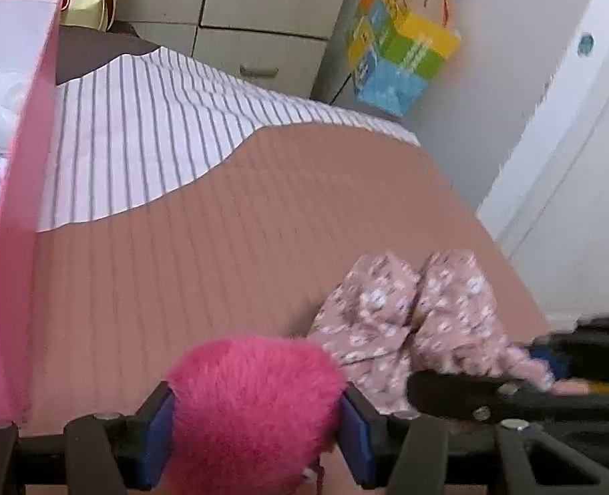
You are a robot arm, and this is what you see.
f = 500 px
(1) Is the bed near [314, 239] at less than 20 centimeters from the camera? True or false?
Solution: false
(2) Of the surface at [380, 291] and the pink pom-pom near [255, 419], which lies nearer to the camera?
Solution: The pink pom-pom near [255, 419] is closer to the camera.
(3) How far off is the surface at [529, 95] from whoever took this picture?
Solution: 68.3 centimeters, roughly.
